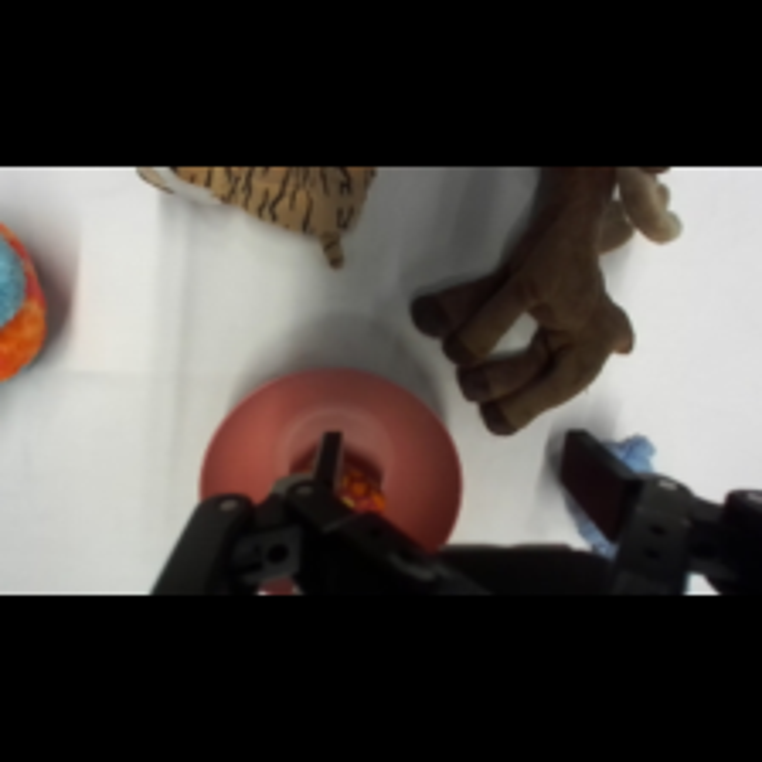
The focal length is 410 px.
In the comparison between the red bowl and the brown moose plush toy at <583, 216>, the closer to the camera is the brown moose plush toy.
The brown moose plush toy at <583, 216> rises 2.7 in from the work surface.
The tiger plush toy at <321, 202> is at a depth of 9.5 in.
